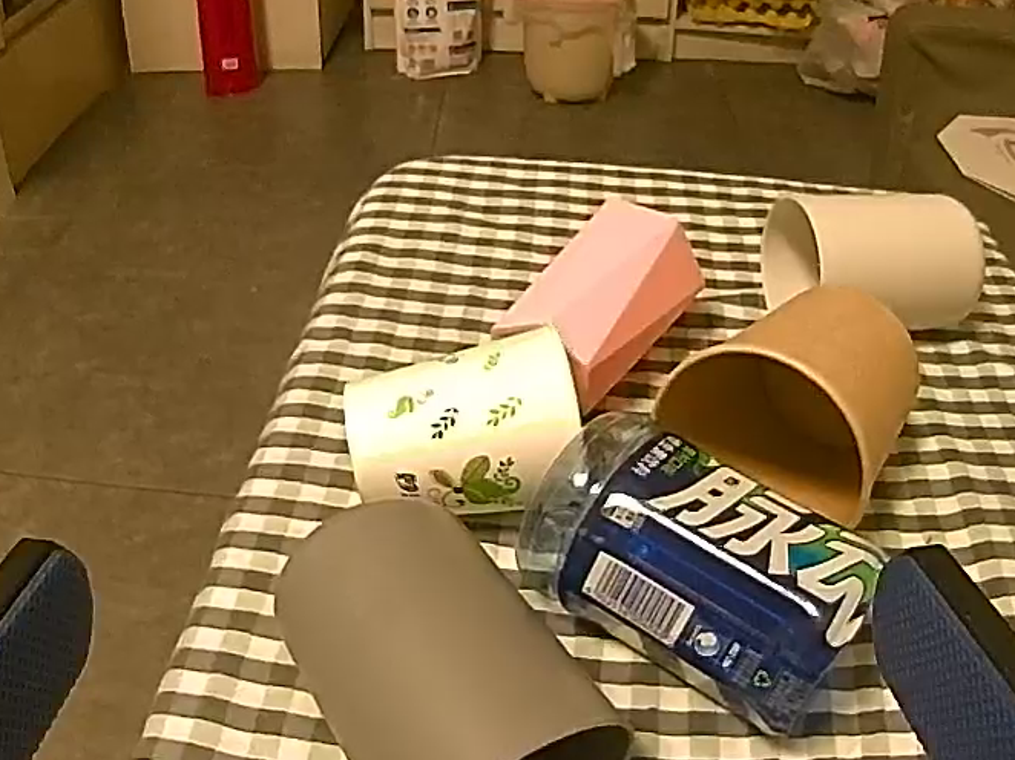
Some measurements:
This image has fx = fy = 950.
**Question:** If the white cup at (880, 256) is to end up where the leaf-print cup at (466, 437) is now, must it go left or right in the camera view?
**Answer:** left

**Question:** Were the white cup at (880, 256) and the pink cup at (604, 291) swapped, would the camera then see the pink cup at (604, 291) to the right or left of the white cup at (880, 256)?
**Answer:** right

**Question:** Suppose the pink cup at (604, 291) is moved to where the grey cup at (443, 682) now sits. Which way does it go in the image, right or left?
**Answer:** left

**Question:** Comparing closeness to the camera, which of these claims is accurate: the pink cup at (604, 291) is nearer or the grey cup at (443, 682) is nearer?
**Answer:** the grey cup is nearer

